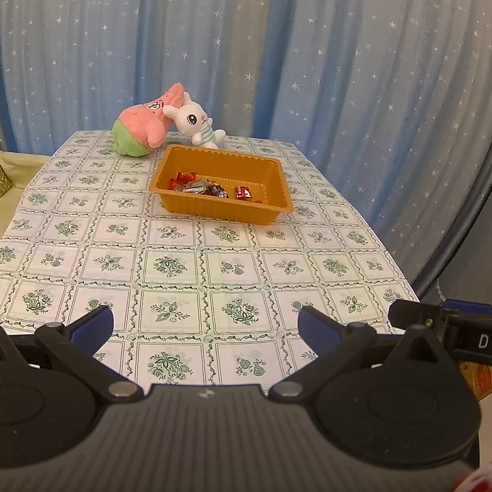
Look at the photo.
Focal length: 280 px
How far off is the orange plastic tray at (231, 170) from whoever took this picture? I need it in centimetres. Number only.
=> 66.5
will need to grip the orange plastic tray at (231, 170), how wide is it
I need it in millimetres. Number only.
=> 271
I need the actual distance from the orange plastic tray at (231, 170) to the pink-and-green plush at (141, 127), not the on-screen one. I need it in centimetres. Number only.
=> 25.5
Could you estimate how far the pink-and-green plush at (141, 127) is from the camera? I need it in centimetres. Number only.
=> 66.6
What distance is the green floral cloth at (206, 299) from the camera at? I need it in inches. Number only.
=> 16.0
